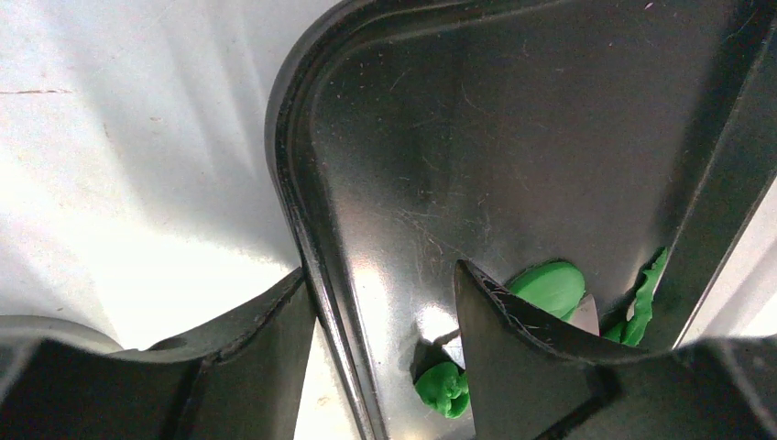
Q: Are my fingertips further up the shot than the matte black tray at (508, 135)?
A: Nope.
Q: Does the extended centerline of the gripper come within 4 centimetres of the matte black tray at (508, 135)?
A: nope
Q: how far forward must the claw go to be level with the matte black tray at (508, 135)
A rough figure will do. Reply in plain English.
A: To be level with the matte black tray at (508, 135), the gripper must still advance 0.04 metres.
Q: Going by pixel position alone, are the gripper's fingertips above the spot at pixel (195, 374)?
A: Yep.
